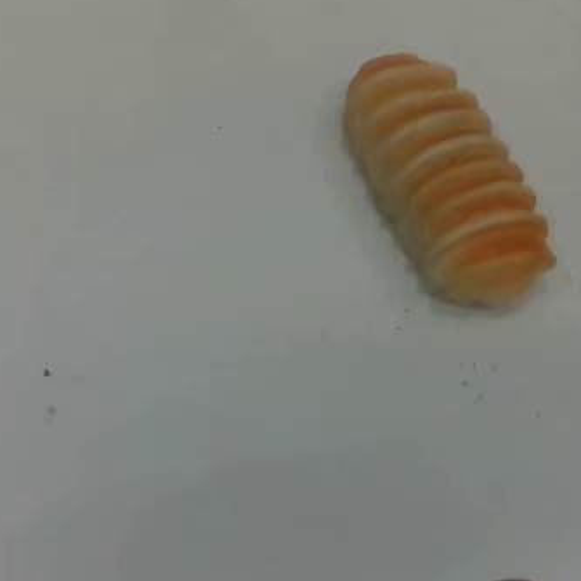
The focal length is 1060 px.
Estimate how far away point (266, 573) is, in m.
0.441
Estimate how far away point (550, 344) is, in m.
0.488
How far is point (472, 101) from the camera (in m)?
0.517
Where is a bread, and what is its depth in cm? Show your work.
Pixel: (456, 203)
Opposite edges: (386, 215), (503, 144)
Apparent size = sqrt((503 - 386)^2 + (215 - 144)^2) = 137 px
Actual size ≈ 6.3 cm
Distance = focal length * actual size / apparent size = 1060 * 6.3 / 137 = 48.7 cm
